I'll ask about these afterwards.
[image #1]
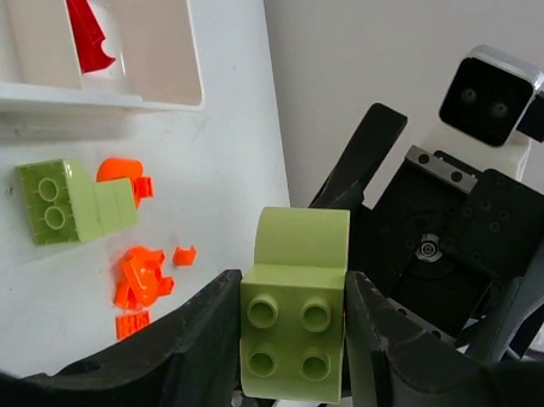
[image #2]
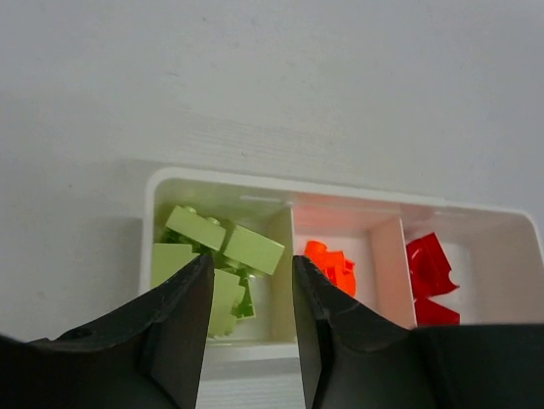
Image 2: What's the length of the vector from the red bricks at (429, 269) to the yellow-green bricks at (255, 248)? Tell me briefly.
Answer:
Around 6.2 inches, point to point.
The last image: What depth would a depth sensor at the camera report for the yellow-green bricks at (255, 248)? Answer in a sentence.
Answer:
I'd say 8.7 inches.
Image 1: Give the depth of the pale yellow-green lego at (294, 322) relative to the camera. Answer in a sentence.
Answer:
The pale yellow-green lego at (294, 322) sits about 5.7 inches away.
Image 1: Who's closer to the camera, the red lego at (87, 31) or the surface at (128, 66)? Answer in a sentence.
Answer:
I'd say the red lego at (87, 31).
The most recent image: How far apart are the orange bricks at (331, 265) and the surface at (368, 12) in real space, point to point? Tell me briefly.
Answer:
Best guess: 11.5 inches.
